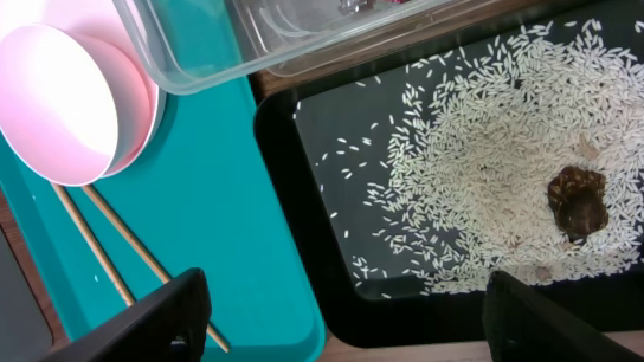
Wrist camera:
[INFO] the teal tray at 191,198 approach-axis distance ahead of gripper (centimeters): 20.8
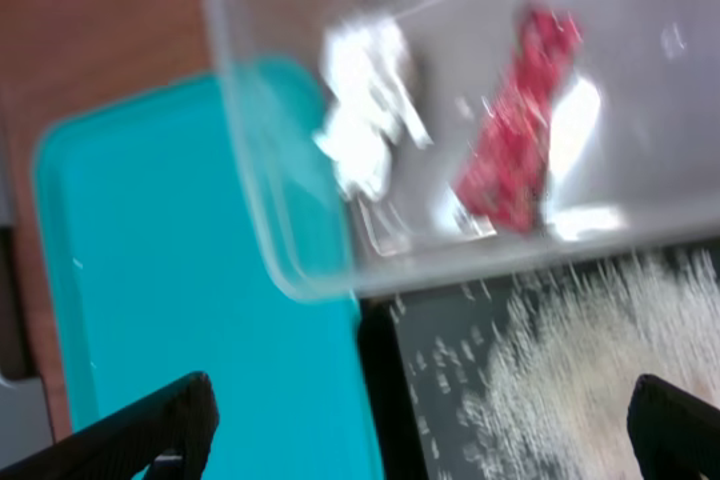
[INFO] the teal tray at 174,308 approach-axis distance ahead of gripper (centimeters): 23.4
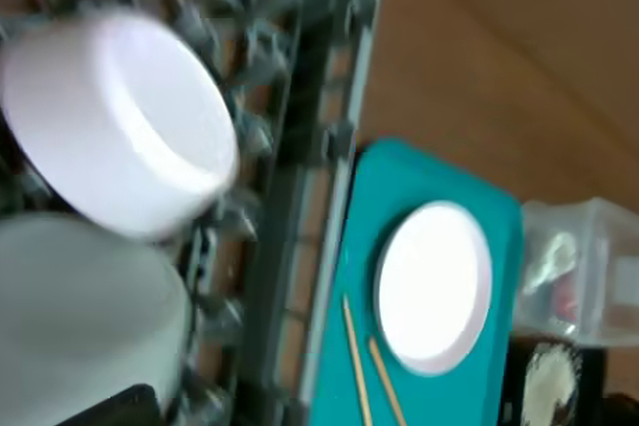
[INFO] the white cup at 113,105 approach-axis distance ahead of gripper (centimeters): 13.2
